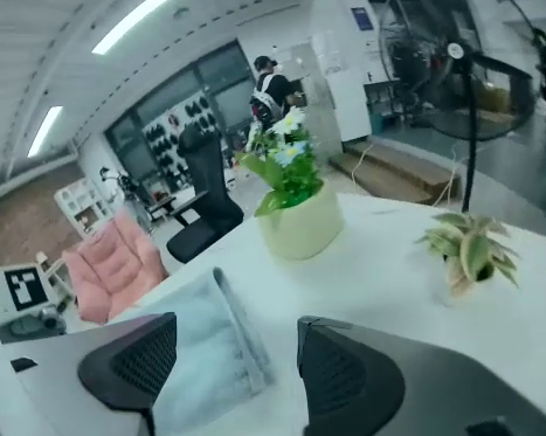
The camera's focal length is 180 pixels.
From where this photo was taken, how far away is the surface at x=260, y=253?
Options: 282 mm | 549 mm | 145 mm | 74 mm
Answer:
282 mm
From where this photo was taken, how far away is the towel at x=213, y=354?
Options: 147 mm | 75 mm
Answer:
147 mm
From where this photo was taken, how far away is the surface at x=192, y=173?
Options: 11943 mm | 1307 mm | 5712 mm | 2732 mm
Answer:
1307 mm
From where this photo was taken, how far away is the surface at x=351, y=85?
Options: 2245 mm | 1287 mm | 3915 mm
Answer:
2245 mm
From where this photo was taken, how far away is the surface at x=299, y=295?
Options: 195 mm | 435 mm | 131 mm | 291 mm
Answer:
195 mm
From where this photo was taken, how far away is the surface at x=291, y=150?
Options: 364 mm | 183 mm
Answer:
183 mm
